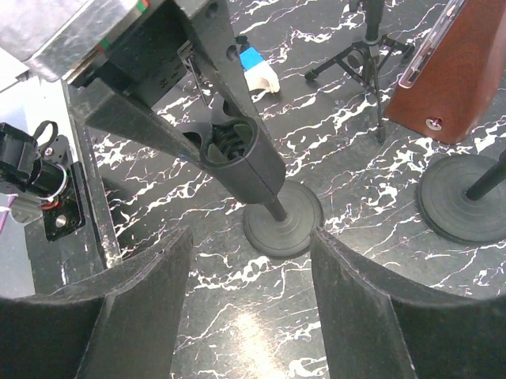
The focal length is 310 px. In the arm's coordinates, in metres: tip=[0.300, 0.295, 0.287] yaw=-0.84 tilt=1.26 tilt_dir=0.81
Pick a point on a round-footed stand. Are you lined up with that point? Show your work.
Round-footed stand: pixel (281, 240)
Spot straight below the gripper: (302, 286)
Error right in the image ≈ -0.025 m
Error up in the image ≈ 0.060 m
Image right, in the arm's axes = (cos(yaw), sin(yaw)) = (cos(-0.84), sin(-0.84)) = (0.667, -0.745)
Image up, in the arm's axes = (-sin(yaw), cos(yaw)) = (0.745, 0.667)
Move = error right × image right + error up × image up = -0.025 × (0.667, -0.745) + 0.060 × (0.745, 0.667) = (0.028, 0.059) m
Target = tip + move = (0.300, 0.295) + (0.028, 0.059) = (0.328, 0.354) m
Distance to move = √(0.028² + 0.059²) = 0.065 m
Lined up (within 0.02 m)? 0.065 ≥ 0.02, so no
